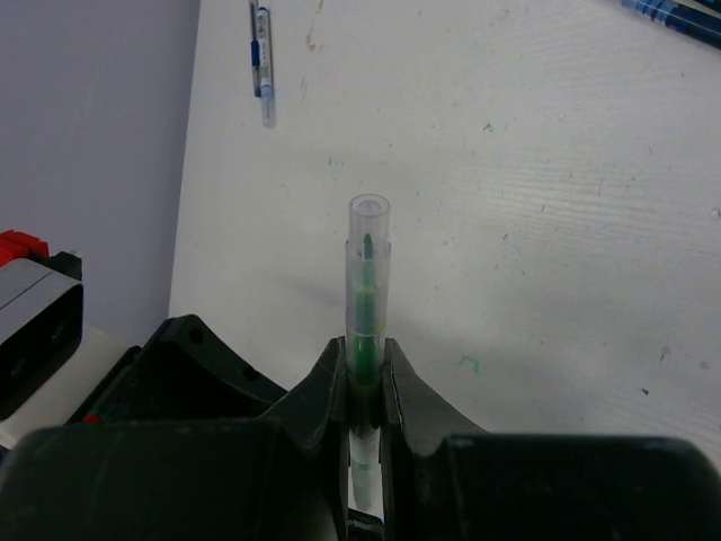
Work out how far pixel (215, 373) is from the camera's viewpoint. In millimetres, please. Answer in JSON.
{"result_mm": 201}
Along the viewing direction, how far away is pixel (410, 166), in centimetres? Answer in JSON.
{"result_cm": 31.9}
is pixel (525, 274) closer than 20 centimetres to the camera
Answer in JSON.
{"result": false}
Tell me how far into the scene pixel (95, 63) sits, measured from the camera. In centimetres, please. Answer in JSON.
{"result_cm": 58.6}
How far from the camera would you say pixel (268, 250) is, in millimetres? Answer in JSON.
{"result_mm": 462}
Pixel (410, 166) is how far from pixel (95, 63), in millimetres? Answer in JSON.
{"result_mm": 521}
